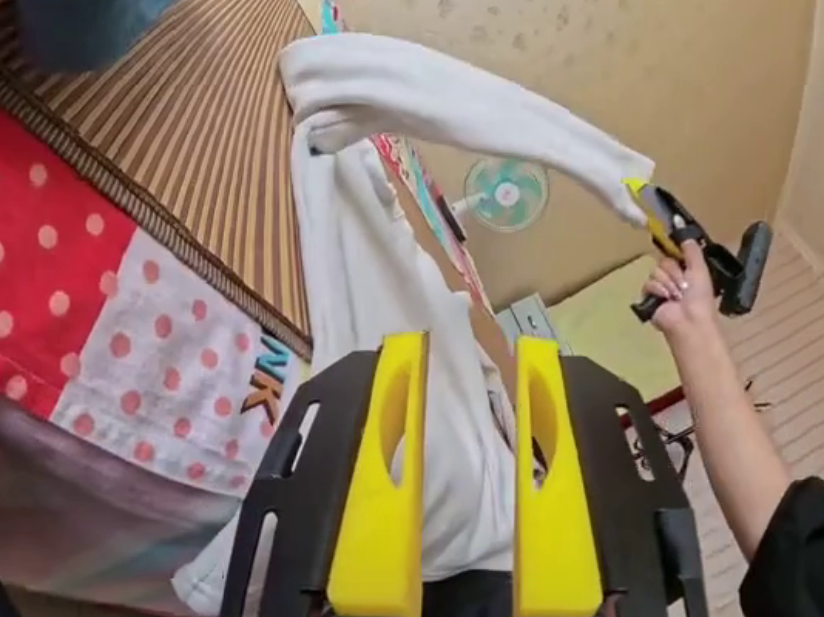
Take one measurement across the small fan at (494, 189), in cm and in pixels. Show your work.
Real span ≈ 38.7 cm
Endpoints: (467, 179), (543, 208)
Span in the image = √((543 - 467)² + (208 - 179)²) = 81 px
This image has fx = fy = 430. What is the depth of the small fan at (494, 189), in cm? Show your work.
Depth = focal length × real span / span in the image = 430 × 38.7 / 81 = 205.4 cm
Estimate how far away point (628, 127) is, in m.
2.172
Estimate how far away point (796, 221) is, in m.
2.913
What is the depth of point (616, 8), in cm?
160.3
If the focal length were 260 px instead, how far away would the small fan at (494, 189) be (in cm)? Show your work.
Depth = focal length × real span / span in the image = 260 × 38.7 / 81 = 124.2 cm
